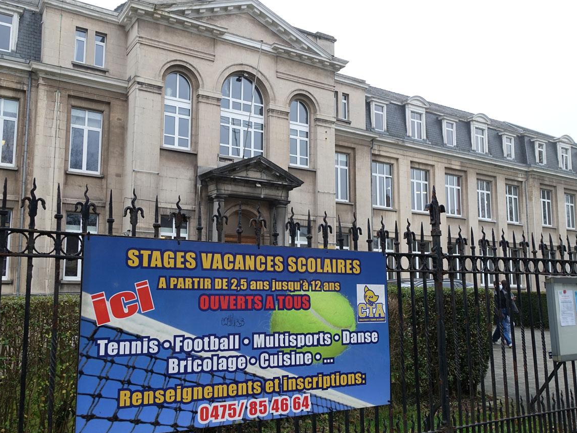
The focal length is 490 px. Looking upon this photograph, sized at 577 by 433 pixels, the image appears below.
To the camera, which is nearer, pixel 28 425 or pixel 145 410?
pixel 145 410

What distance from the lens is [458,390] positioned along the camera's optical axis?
433 centimetres

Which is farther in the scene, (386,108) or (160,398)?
(386,108)

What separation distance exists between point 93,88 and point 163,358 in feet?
55.3

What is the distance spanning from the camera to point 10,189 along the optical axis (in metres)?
16.5

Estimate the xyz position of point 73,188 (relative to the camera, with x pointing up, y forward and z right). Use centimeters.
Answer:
(102, 1721, -769)

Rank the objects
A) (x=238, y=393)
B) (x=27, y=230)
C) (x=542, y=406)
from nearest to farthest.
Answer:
(x=27, y=230)
(x=238, y=393)
(x=542, y=406)

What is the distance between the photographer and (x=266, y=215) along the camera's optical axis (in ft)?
61.8

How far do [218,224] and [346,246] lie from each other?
17176 mm

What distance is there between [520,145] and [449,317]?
104ft

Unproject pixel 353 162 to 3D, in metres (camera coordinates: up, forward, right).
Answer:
(2.80, 25.85, 3.33)

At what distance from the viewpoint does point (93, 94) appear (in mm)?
17983

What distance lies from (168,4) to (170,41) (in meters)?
1.22

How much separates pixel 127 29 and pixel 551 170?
30222 mm

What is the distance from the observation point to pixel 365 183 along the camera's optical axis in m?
25.9

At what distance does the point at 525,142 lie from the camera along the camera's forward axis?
118ft

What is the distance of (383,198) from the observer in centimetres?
2759

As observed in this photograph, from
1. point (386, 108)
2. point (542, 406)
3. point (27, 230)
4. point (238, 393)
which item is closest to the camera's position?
point (27, 230)

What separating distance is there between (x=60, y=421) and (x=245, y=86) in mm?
16957

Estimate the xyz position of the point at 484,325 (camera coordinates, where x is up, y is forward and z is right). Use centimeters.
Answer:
(-218, 1012, 392)

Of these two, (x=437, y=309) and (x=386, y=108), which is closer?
(x=437, y=309)

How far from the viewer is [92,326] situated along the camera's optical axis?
3.19 m

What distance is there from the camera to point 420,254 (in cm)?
473
